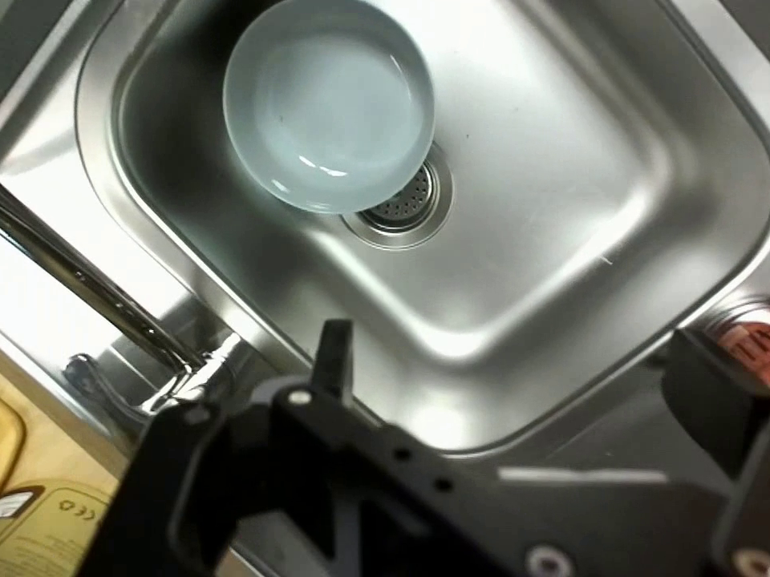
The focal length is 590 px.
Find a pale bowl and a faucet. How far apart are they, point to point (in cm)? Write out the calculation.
Pale bowl: pixel (330, 108), depth: about 54.5 cm
Faucet: pixel (38, 225), depth: about 34.4 cm
Gap in the image plane: about 20.0 cm
Depth gap = 54.5 - 34.4 = 20.1 cm
Straight-line distance = sqrt(gap in the image plane^2 + depth gap^2) = sqrt(20.0^2 + 20.1^2) = 28.4 cm
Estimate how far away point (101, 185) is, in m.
0.43
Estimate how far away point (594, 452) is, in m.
0.49
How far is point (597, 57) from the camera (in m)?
0.49
